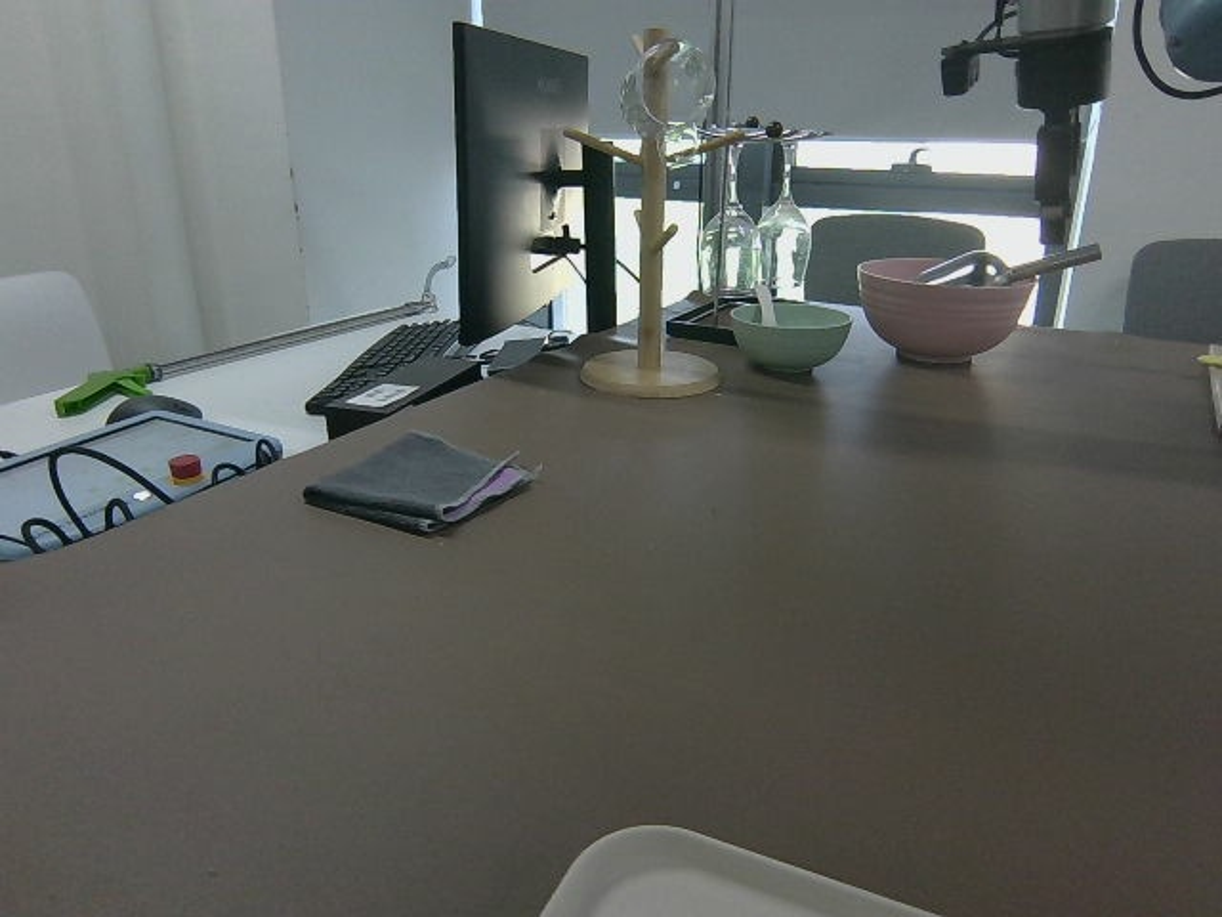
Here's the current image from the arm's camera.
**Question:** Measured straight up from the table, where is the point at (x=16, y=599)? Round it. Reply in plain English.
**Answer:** It's 0 centimetres up.

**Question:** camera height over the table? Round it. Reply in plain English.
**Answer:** It's 26 centimetres up.

